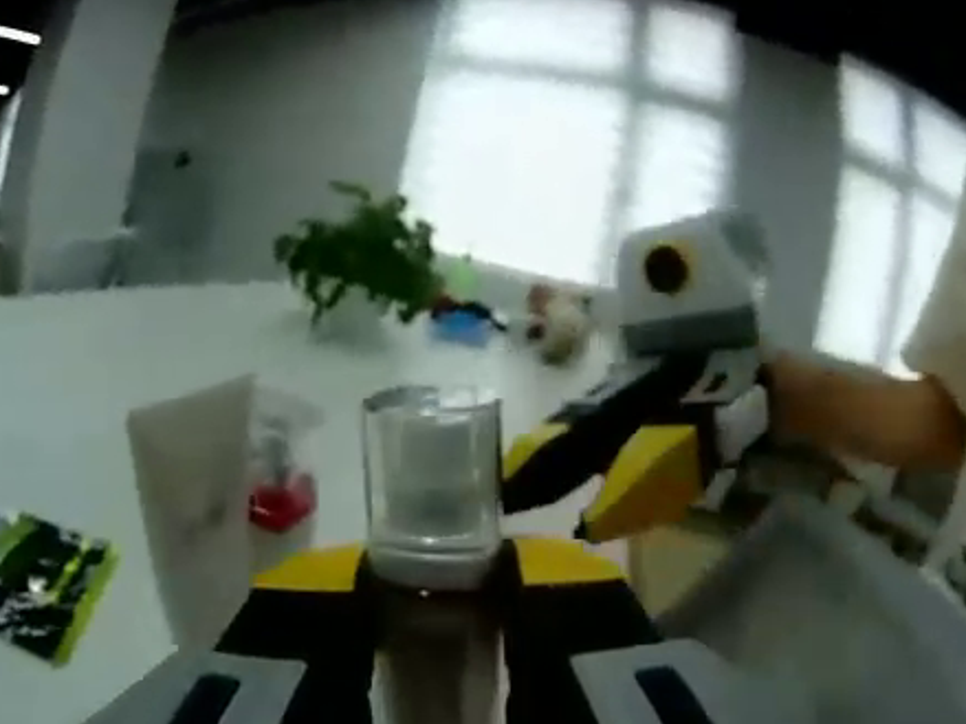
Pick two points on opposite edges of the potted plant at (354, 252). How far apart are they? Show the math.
Real size ≈ 35.5 cm
Endpoints: (276, 255), (432, 251)
Size in pixels = √((432 - 276)² + (255 - 251)²) = 156 px
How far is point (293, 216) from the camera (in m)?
2.716
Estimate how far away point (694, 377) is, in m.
0.199
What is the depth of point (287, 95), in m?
2.652
